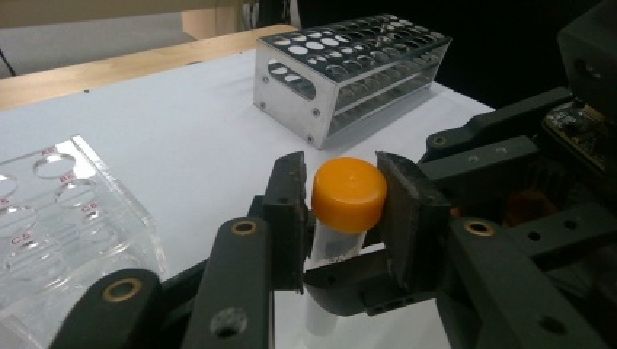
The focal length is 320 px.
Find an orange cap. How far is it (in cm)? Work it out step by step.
Pixel: (349, 188)
Opposite edges: (314, 186), (381, 203)
Apparent size = √((381 − 314)² + (203 − 186)²) = 69 px
True size ≈ 2.1 cm
Depth = focal length × true size ÷ apparent size = 320 × 2.1 ÷ 69 = 9.7 cm
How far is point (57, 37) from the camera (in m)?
1.815
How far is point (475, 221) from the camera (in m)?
0.072
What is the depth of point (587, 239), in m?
0.085
